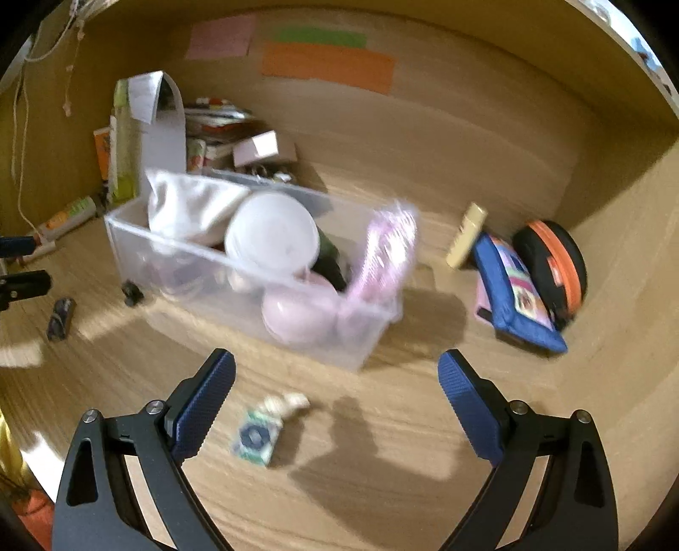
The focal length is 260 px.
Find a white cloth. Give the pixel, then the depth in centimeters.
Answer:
(191, 208), 19.6 centimeters

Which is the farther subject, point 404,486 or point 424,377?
point 424,377

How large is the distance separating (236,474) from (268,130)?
437 millimetres

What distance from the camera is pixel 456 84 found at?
0.835 feet

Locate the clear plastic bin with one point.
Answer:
(140, 250)

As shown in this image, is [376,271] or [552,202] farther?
[552,202]

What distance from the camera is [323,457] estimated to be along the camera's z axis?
0.141 metres

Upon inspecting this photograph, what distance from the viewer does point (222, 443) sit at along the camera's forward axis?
132 millimetres

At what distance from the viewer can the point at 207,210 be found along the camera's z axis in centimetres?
20.2

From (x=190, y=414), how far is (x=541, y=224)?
397 mm

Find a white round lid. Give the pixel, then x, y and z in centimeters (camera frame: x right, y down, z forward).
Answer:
(272,237), at (-4.3, -3.0, 17.4)

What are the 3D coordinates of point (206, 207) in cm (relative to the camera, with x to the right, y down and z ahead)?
(-11.2, -6.4, 20.2)

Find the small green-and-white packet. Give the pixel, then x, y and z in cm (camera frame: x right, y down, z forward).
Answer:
[257, 439], at (-4.6, 9.3, 13.1)

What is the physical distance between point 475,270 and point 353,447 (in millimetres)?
340

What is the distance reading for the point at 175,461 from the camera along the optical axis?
4.6 cm

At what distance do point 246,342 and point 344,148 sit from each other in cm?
30.4

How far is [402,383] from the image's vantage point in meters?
0.199

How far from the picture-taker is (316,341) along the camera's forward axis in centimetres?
18.7

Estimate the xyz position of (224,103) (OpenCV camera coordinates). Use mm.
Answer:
(-178, -287, 323)

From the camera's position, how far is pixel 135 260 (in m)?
0.185

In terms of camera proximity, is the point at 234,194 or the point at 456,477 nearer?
the point at 456,477
